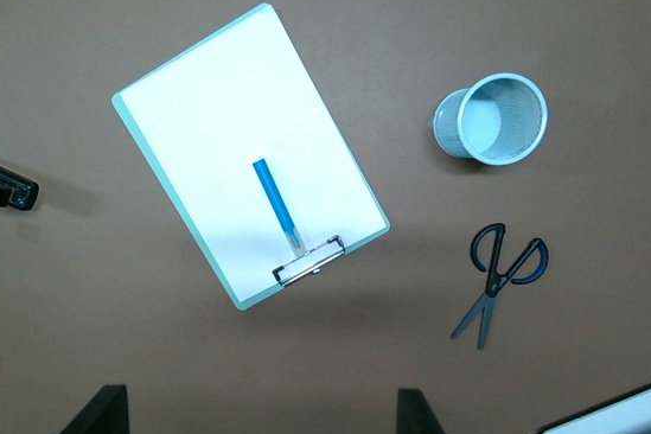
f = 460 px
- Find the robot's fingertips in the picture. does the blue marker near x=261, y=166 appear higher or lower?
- higher
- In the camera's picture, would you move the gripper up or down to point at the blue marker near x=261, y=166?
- up
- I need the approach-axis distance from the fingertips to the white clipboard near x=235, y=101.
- ~0.411 metres
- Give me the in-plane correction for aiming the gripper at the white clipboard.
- left by 0.059 metres, up by 0.172 metres
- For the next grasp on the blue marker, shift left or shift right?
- left
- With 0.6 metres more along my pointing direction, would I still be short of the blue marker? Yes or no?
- no
